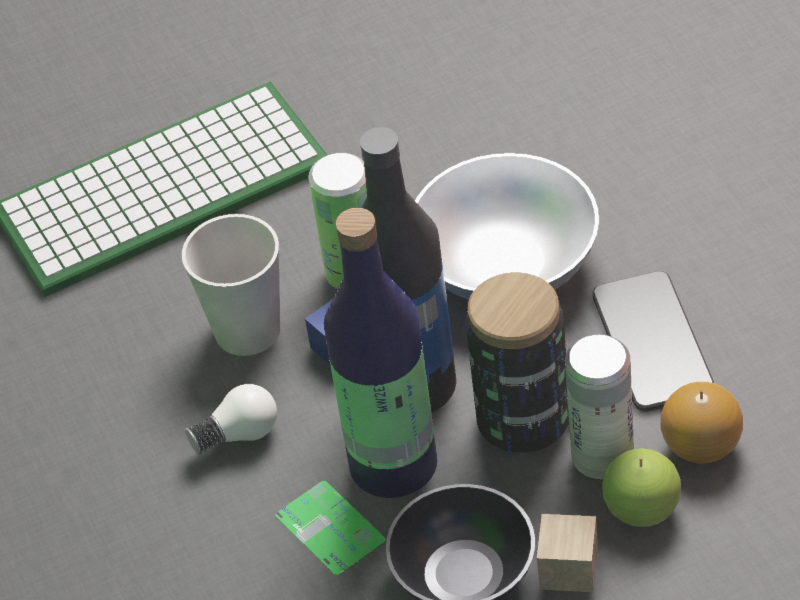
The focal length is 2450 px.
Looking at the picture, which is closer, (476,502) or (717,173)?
(476,502)

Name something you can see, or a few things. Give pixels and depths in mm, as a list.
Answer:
- keyboard (158,188): 2318 mm
- cube (567,553): 1963 mm

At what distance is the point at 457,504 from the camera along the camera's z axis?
202.6 centimetres

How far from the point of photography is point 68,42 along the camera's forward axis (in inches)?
98.14

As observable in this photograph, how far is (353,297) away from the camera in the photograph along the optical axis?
6.277ft

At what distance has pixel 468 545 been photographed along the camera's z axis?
2.026 m

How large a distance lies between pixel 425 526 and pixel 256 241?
1.038 feet

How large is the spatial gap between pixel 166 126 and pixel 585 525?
0.665 meters

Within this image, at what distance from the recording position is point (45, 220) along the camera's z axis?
7.559 ft

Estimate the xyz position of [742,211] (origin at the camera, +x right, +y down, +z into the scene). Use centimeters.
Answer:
(31.5, -8.1, 225.1)

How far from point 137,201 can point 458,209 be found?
30.6 cm

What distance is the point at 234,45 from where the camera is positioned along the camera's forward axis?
8.091ft

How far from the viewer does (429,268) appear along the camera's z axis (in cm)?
200.4

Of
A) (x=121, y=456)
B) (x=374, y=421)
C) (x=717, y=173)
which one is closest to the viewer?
(x=374, y=421)

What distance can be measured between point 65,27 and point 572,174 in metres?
0.598

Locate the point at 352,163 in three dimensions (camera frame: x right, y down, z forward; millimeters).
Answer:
(-42, -120, 2150)

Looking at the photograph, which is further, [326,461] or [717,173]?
[717,173]

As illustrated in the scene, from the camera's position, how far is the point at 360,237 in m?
1.864
